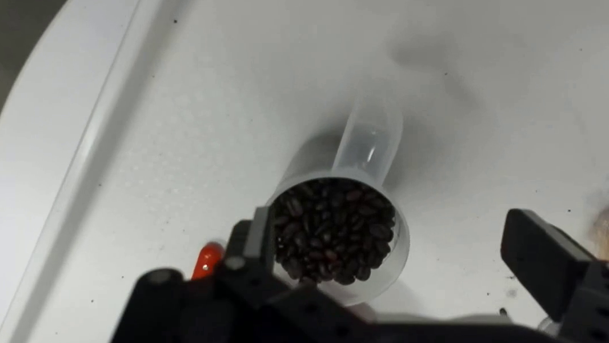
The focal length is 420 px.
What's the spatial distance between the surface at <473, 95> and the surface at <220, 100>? approx 167 millimetres
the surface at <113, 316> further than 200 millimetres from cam yes
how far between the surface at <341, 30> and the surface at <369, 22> roughly 18 millimetres
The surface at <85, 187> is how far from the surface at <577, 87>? Roughly 340 millimetres.
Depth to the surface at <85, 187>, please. Maybe 302 millimetres.
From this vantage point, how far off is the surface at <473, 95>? Approximately 274 millimetres.
